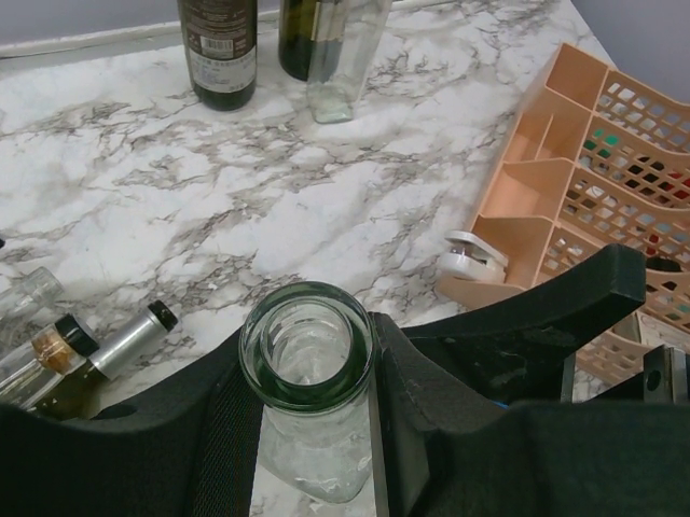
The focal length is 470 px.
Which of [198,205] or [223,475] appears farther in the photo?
[198,205]

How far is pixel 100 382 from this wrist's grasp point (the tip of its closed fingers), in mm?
288

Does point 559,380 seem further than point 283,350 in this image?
Yes

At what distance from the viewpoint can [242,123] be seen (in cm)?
53.3

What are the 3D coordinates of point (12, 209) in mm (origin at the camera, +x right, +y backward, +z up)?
(-324, -448, 48)

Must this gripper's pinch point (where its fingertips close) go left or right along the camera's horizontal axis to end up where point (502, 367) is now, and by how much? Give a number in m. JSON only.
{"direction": "right", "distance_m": 0.070}

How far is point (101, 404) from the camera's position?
40.1cm

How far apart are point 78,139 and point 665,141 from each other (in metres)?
0.687

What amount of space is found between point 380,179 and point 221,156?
0.179 m

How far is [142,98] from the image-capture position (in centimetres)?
52.1

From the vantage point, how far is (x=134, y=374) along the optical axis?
16.35 inches

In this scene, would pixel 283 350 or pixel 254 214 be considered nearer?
pixel 283 350

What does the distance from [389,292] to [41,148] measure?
391mm

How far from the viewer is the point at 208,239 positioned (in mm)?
474

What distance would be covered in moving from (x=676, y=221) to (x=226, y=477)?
557mm

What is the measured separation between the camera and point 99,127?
498 mm

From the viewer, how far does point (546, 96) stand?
0.527 meters

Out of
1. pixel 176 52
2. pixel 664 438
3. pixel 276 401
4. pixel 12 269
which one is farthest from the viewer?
pixel 176 52

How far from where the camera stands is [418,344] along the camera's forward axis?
18.9 centimetres

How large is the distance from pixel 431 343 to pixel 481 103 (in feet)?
1.666

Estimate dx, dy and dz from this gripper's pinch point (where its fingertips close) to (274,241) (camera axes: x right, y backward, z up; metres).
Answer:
(-0.065, -0.338, 0.038)

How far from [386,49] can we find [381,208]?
239 mm

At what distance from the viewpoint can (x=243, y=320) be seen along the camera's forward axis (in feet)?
1.478

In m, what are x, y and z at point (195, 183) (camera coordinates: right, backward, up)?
(-0.159, -0.495, 0.079)

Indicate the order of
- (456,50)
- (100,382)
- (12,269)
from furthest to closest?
(456,50) > (12,269) > (100,382)

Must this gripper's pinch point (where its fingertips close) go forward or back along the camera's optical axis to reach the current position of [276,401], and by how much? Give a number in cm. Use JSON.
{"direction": "back", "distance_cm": 3.9}

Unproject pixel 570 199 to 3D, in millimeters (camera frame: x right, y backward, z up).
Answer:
(254, -527, 66)
